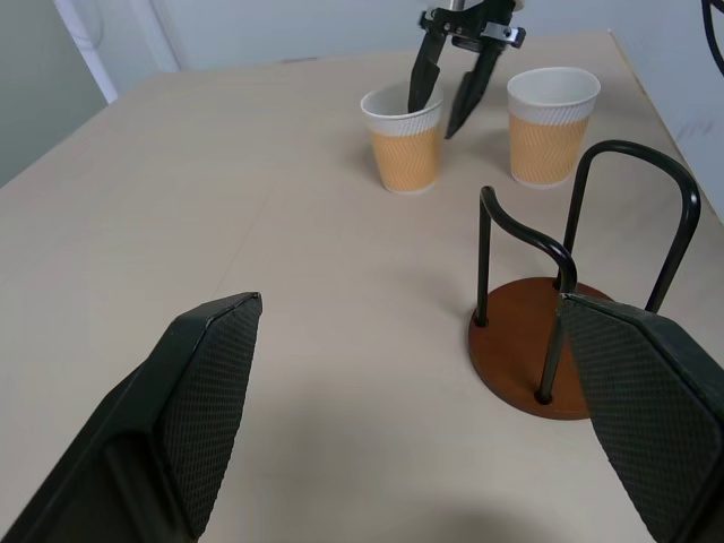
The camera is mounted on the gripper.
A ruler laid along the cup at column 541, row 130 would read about 98 mm.
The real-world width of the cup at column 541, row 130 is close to 60 mm.
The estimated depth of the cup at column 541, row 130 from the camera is 358 mm.
